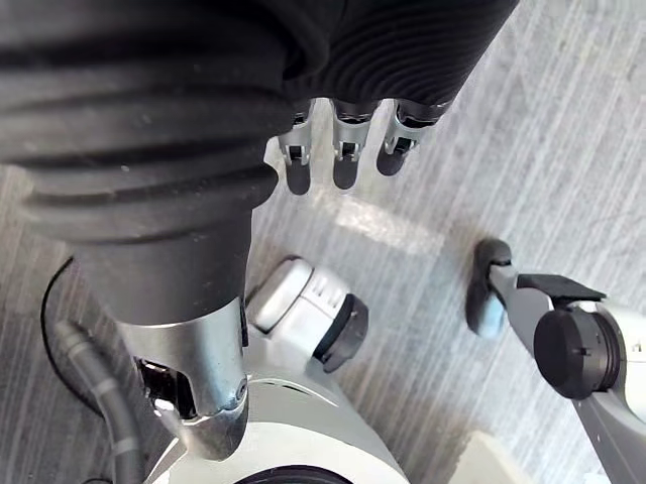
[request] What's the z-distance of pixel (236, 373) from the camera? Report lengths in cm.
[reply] 7.9
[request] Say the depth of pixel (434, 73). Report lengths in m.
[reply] 0.092
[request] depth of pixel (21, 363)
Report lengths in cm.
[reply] 58.2
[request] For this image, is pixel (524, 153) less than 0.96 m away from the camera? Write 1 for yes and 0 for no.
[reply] 1
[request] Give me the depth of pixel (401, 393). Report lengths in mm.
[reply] 595
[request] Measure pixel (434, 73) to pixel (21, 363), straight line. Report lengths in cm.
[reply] 82.0
